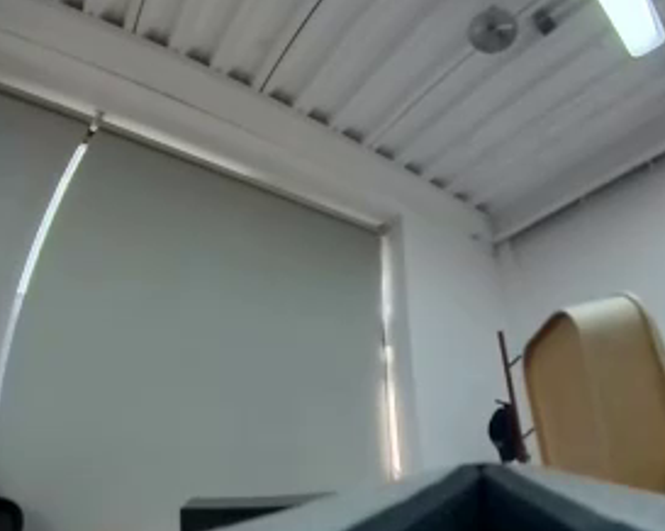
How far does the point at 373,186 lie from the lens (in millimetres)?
2407

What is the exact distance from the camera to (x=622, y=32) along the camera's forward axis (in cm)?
107.8

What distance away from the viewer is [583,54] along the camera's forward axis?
5.121ft

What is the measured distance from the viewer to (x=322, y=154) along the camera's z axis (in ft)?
7.452

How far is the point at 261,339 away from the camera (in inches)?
74.34

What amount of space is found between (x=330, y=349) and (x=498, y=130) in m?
1.731

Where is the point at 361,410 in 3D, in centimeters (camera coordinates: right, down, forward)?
(13.1, 79.3, 195.0)

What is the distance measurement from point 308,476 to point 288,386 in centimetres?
44.8

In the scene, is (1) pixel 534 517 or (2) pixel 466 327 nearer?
(1) pixel 534 517

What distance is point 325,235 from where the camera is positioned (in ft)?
7.820

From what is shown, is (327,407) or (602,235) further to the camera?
(602,235)

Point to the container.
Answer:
(612, 395)

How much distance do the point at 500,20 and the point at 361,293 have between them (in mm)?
1672

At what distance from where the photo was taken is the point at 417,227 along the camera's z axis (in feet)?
8.276

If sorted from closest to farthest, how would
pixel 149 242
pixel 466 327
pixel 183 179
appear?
pixel 149 242 < pixel 183 179 < pixel 466 327

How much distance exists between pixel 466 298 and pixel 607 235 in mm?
1145

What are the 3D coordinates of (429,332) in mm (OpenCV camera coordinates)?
(572, 407, 2138)

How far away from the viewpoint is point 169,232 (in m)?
1.893
